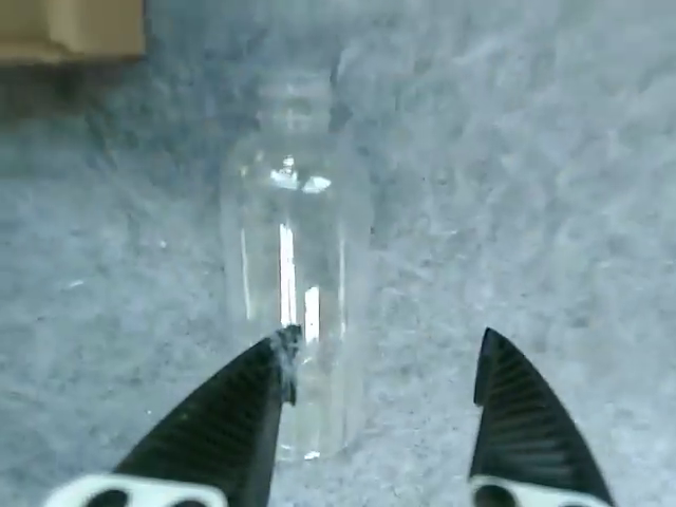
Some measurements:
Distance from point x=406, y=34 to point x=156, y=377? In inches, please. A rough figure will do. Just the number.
6
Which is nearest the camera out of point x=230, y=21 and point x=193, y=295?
point x=230, y=21
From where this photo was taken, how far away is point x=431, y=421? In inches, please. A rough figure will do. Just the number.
7
